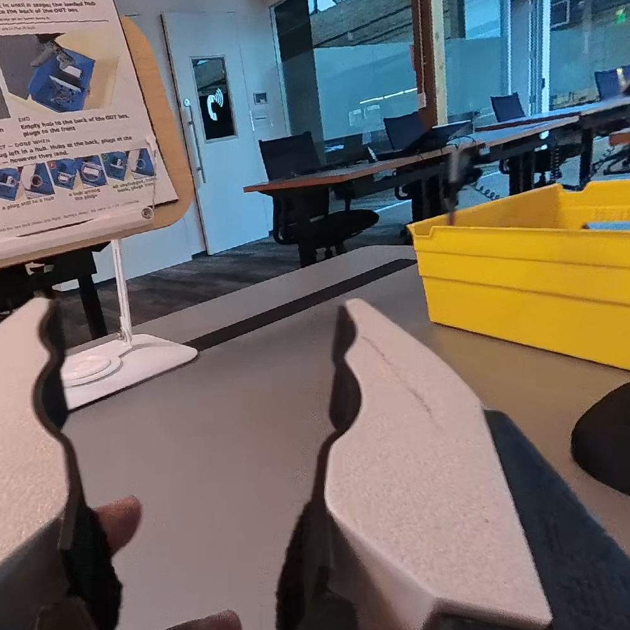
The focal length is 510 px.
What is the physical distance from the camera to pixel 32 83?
0.458 m

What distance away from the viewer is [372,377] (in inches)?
3.94

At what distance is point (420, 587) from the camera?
6.5cm

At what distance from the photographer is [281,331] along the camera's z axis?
1.951 ft

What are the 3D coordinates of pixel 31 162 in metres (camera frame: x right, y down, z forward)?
(-0.272, -0.146, 0.447)

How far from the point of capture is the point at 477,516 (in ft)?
0.249

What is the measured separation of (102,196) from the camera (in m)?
0.491

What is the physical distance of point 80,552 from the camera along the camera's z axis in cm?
6.6

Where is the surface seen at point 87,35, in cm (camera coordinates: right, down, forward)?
(-23.6, -28.7, 49.9)

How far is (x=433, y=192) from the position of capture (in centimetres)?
362.1

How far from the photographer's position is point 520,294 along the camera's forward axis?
0.461 metres

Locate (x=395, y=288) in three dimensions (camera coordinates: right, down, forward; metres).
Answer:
(0.094, -0.032, 0.711)
